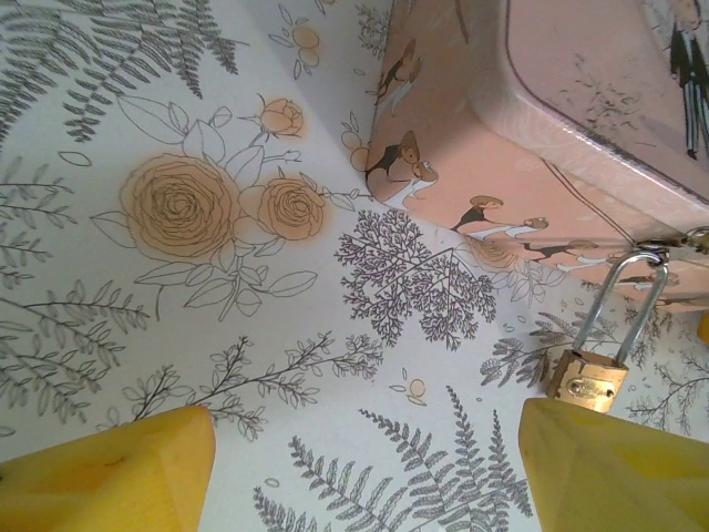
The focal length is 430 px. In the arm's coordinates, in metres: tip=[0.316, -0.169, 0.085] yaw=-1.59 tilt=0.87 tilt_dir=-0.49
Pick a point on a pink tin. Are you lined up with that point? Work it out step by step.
Pink tin: at (543, 124)
Where the gripper would land, going straight down: (274, 415)
Gap right in the picture: about 0.050 m
Gap up in the picture: about 0.081 m
Picture right, in the arm's axes = (cos(yaw), sin(yaw)) = (cos(-1.59), sin(-1.59)) = (-0.019, -1.000)
Picture up, in the arm's axes = (-sin(yaw), cos(yaw)) = (1.000, -0.019)
Move = gap right * picture right + gap up * picture up = 0.050 * (-0.019, -1.000) + 0.081 * (1.000, -0.019) = (0.080, -0.052) m
Target = tip + move = (0.316, -0.169) + (0.080, -0.052) = (0.396, -0.221) m
Distance to move = sqrt(0.080^2 + (-0.052)^2) = 0.095 m
Lined up (within 0.02 m)? 0.095 >= 0.02, so no
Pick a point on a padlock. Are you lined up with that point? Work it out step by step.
Padlock: at (587, 379)
Where the gripper would land, going straight down: (274, 415)
Gap right in the picture: about 0.144 m
Gap up in the picture: about 0.012 m
Picture right, in the arm's axes = (cos(yaw), sin(yaw)) = (cos(-1.59), sin(-1.59)) = (-0.019, -1.000)
Picture up, in the arm's axes = (-sin(yaw), cos(yaw)) = (1.000, -0.019)
Move = gap right * picture right + gap up * picture up = 0.144 * (-0.019, -1.000) + 0.012 * (1.000, -0.019) = (0.009, -0.144) m
Target = tip + move = (0.316, -0.169) + (0.009, -0.144) = (0.325, -0.313) m
Distance to move = sqrt(0.009^2 + (-0.144)^2) = 0.144 m
Lined up (within 0.02 m)? 0.144 >= 0.02, so no
